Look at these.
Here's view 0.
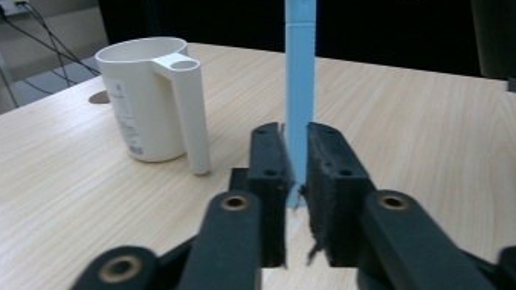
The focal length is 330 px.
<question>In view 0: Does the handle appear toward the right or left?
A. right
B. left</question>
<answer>B</answer>
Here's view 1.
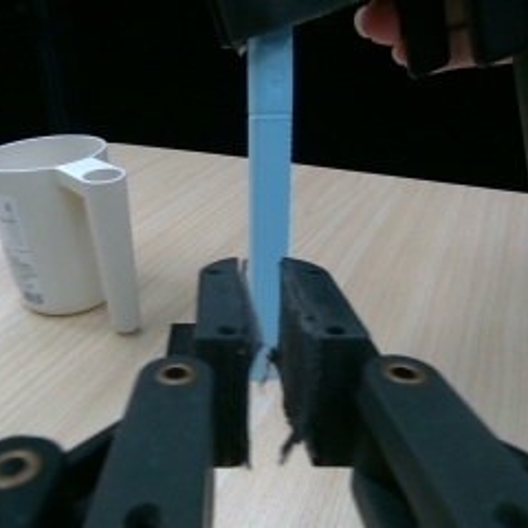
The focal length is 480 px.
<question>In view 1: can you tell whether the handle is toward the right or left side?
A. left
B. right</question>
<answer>A</answer>
